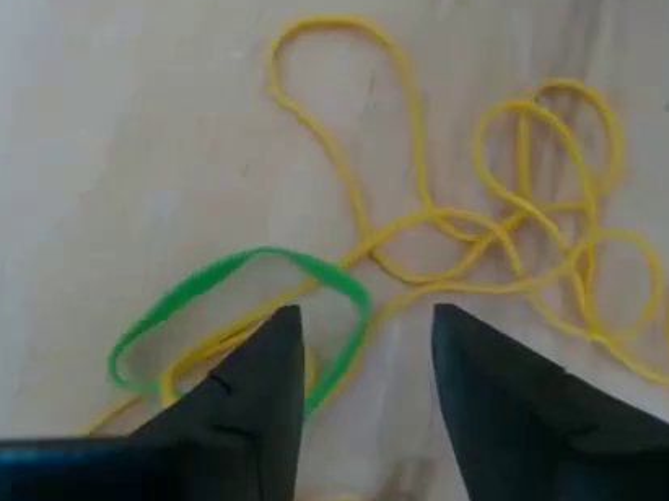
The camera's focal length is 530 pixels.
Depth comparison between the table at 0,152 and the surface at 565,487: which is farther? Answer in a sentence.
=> The table at 0,152 is farther.
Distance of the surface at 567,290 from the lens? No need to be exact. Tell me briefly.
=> Approximately 155 millimetres.
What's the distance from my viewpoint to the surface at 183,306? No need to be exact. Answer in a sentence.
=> The depth is 133 millimetres.
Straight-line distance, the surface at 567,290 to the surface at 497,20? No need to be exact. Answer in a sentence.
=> It's about 83 millimetres.
